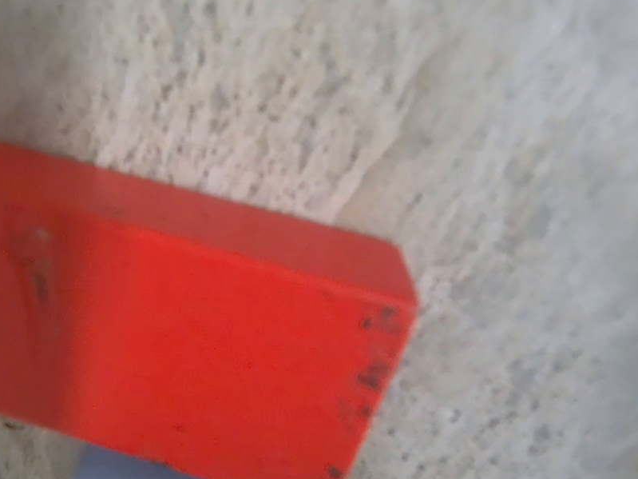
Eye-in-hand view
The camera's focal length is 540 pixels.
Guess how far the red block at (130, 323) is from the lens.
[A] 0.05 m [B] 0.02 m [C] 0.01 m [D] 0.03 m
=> [A]
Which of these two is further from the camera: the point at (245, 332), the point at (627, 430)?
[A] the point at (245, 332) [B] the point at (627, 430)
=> [B]
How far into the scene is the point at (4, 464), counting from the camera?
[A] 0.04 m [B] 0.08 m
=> [B]
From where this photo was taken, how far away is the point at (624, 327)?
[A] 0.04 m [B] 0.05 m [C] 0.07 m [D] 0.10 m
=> [C]
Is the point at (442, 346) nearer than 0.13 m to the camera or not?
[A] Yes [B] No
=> [A]
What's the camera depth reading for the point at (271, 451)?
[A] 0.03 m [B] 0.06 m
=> [B]
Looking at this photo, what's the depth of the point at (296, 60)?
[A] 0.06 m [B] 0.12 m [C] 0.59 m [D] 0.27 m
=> [A]
